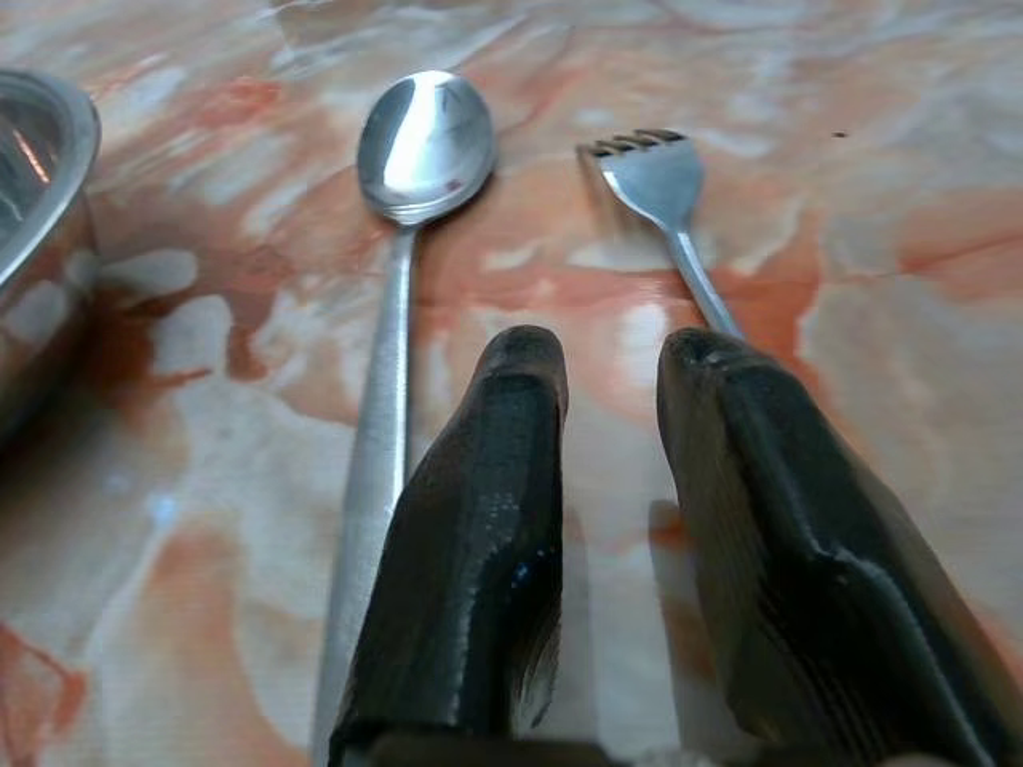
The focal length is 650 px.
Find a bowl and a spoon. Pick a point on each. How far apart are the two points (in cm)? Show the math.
Bowl: at (48, 119), depth ≈ 15.2 cm
Spoon: at (427, 144), depth ≈ 16.8 cm
Gap in the image plane ≈ 8.8 cm
Depth gap = 16.8 − 15.2 = 1.6 cm
Straight-line distance = √(gap in the image plane² + depth gap²) = √(8.8² + 1.6²) = 8.9 cm
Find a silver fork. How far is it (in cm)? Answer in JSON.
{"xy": [651, 168], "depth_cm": 16.0}
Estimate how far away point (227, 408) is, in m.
0.140
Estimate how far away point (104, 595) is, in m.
0.115
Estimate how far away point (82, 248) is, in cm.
15.4
